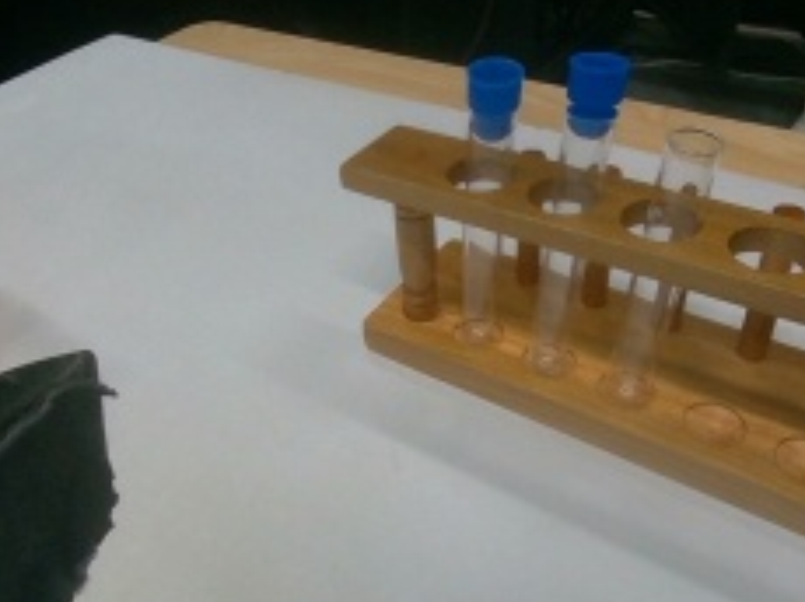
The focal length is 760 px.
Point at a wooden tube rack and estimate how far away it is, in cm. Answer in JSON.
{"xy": [747, 428], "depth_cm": 24.7}
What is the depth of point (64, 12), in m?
1.189
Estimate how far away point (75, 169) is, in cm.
45.9
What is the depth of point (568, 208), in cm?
22.7
